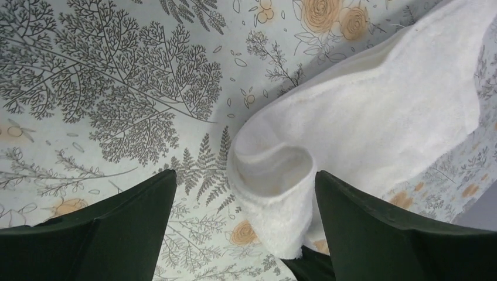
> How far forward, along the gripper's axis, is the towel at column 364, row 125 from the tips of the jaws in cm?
10.8 cm
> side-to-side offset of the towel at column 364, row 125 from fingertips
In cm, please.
12.7 cm right
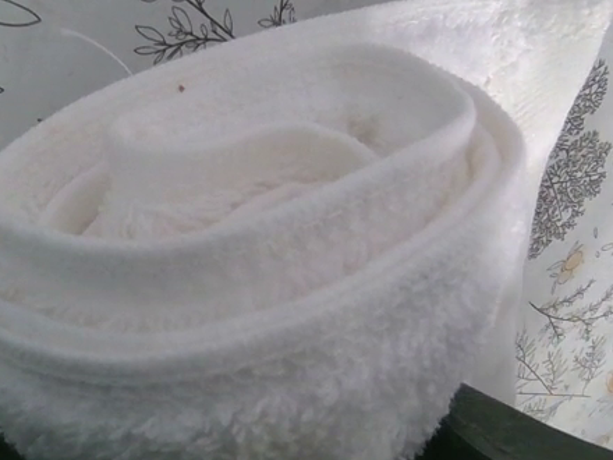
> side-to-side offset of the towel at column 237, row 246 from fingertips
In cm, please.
0.2 cm right
